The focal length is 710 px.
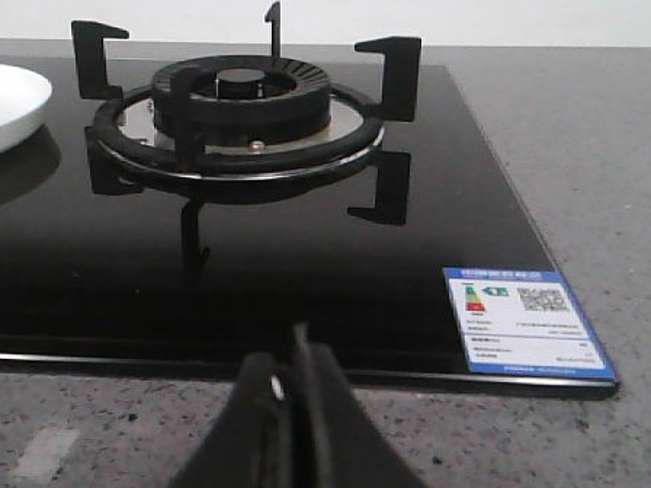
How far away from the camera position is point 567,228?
0.35 metres

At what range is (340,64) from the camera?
614mm

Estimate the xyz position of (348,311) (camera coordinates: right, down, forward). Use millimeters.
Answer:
(8, 25, 267)

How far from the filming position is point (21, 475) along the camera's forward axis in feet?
0.66

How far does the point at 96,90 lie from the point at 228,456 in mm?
414

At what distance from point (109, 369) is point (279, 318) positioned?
63mm

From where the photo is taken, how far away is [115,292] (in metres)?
0.28

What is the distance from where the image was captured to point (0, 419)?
21.8 centimetres

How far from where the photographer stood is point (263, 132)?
0.39 m

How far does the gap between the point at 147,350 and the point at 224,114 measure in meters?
0.18

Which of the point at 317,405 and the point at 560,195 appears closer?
the point at 317,405

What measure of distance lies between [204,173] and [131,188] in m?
0.04

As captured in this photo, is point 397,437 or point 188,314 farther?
point 188,314

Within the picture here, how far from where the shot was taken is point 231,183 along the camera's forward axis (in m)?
0.37

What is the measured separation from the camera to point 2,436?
212 millimetres

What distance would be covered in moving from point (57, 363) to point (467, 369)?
0.14 m

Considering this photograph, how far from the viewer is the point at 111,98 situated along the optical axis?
455 mm

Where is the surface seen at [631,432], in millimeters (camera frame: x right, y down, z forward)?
(92, 56, 228)

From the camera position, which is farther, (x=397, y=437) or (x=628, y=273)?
(x=628, y=273)

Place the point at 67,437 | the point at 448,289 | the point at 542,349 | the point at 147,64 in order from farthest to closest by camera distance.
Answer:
the point at 147,64 → the point at 448,289 → the point at 542,349 → the point at 67,437

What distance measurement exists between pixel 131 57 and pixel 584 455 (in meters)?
0.54

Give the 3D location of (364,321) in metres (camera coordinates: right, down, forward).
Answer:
(0.014, 0.028, 0.262)

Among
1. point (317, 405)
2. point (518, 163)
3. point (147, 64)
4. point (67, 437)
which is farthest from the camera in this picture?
point (147, 64)
